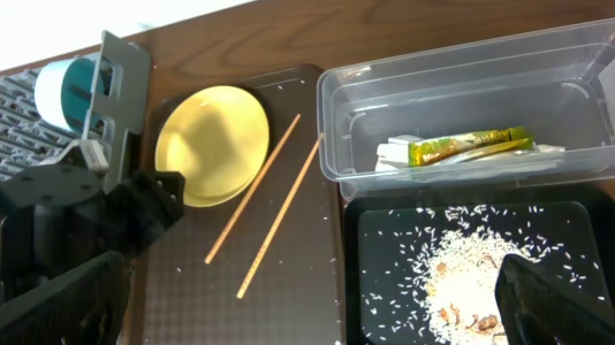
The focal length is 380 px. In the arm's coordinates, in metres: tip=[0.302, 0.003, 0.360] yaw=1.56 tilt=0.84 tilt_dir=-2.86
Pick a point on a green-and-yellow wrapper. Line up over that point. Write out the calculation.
Green-and-yellow wrapper: pixel (434, 150)
Where the gripper would land: (408, 291)
Gap right in the image ≈ 0.044 m
Gap up in the image ≈ 0.152 m
Image right, in the arm's axes = (cos(yaw), sin(yaw)) = (cos(1.56), sin(1.56)) = (0.011, 1.000)
Image up, in the arm's axes = (-sin(yaw), cos(yaw)) = (-1.000, 0.011)
Move = gap right × image right + gap up × image up = 0.044 × (0.011, 1.000) + 0.152 × (-1.000, 0.011) = (-0.152, 0.046) m
Target = tip + move = (0.302, 0.003) + (-0.152, 0.046) = (0.150, 0.049) m
Distance to move = √((-0.152)² + 0.046²) = 0.159 m
Lined up already (within 0.02 m)? 0.159 ≥ 0.02, so no
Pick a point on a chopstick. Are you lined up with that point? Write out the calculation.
Chopstick: pixel (279, 146)
Where the gripper would land: (408, 291)
Gap right in the image ≈ -0.160 m
Gap up in the image ≈ 0.192 m
Image right, in the arm's axes = (cos(yaw), sin(yaw)) = (cos(1.56), sin(1.56)) = (0.011, 1.000)
Image up, in the arm's axes = (-sin(yaw), cos(yaw)) = (-1.000, 0.011)
Move = gap right × image right + gap up × image up = -0.160 × (0.011, 1.000) + 0.192 × (-1.000, 0.011) = (-0.194, -0.158) m
Target = tip + move = (0.302, 0.003) + (-0.194, -0.158) = (0.108, -0.155) m
Distance to move = √((-0.194)² + (-0.158)²) = 0.250 m
Lined up (within 0.02 m)? 0.250 ≥ 0.02, so no
